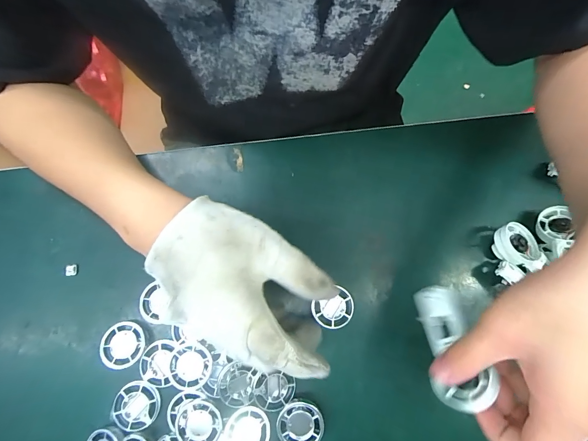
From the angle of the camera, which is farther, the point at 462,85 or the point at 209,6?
the point at 462,85

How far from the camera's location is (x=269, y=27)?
1.010 feet

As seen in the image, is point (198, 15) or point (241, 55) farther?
point (241, 55)

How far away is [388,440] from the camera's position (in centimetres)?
28.8

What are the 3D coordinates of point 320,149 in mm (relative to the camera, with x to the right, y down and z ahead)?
(28, -76, 335)

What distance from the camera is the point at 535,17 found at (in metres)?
0.254

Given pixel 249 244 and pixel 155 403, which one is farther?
pixel 155 403

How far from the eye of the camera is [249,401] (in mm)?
278

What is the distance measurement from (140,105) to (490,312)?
2.864ft

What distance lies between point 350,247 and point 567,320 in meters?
0.176

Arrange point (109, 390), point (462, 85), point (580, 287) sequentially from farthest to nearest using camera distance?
point (462, 85) → point (109, 390) → point (580, 287)

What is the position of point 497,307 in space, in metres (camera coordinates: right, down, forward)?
(0.130, 0.055, 0.200)

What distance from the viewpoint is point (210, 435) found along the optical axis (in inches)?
10.43

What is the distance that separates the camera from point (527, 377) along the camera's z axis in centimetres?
18.4

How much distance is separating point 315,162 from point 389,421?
26.0cm

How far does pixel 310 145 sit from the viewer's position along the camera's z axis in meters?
0.336

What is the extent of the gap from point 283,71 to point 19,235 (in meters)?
0.322

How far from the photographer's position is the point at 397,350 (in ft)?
1.000

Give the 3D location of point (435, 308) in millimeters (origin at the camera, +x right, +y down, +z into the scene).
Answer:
(116, 72, 257)

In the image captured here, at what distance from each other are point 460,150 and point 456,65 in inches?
44.17

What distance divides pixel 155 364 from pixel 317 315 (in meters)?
0.153

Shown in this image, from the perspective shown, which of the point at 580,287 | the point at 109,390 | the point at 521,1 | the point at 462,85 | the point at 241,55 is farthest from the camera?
the point at 462,85

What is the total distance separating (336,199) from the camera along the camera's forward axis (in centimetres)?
32.6
